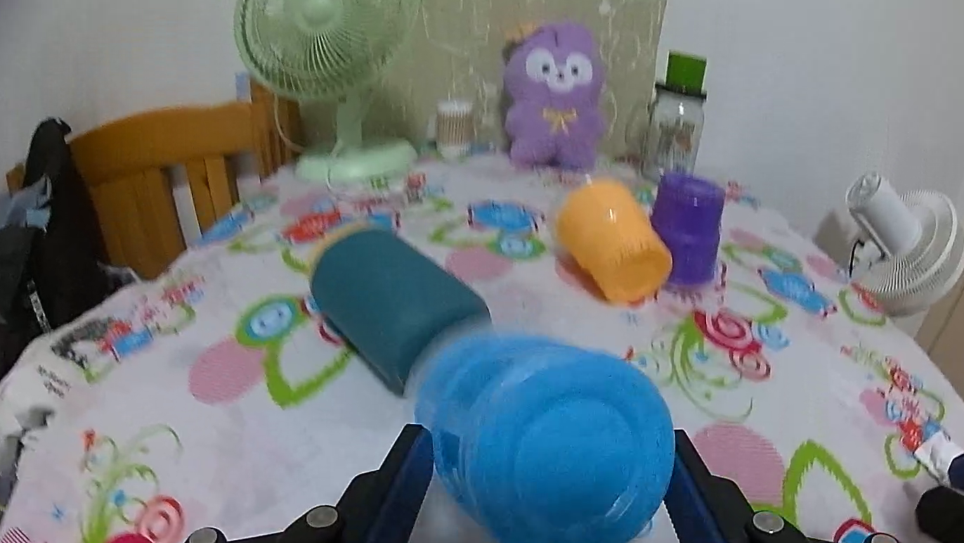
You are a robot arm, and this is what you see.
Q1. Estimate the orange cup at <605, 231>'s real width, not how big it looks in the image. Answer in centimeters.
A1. 6.0 cm or so.

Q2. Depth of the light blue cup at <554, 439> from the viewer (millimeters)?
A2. 92 mm from the camera.

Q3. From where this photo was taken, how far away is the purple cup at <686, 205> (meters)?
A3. Close to 0.295 m.

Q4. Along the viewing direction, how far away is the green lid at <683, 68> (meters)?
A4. The depth is 0.470 m.

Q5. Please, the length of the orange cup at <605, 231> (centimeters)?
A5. Best guess, 9.3 cm.

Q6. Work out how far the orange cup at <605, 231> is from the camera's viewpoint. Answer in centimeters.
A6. Its depth is about 28.6 cm.

